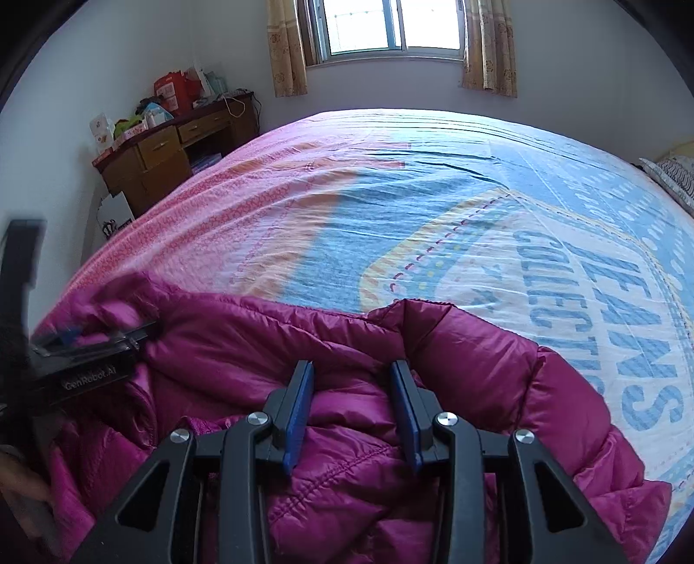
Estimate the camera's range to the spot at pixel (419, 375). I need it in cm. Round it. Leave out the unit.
12
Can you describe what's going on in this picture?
Black gripper jaws are at a shiny purple quilted garment on a bed with a colourful printed cover, with a wooden desk and a curtained window in the background.
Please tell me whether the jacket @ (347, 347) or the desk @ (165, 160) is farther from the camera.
desk
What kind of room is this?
It looks like a bedroom.
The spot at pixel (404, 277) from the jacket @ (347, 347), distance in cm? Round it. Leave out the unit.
8
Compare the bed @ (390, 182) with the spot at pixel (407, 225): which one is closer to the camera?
spot at pixel (407, 225)
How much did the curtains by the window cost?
Can't tell from the photo.
